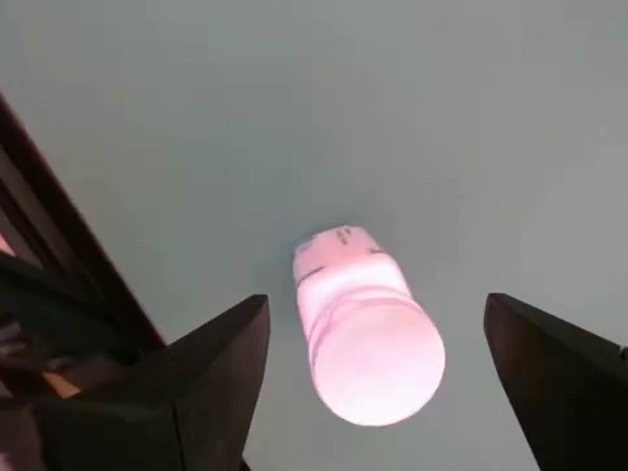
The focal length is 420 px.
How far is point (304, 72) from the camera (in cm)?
18.1
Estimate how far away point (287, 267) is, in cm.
20.1
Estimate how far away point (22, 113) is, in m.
0.169
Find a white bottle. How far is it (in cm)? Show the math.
Pixel: (376, 346)
Edge pixels: (309, 352), (412, 300)
Apparent size = √((412 − 309)² + (352 − 300)²) = 115 px
True size ≈ 3.5 cm
Depth = focal length × true size ÷ apparent size = 420 × 3.5 ÷ 115 = 12.8 cm
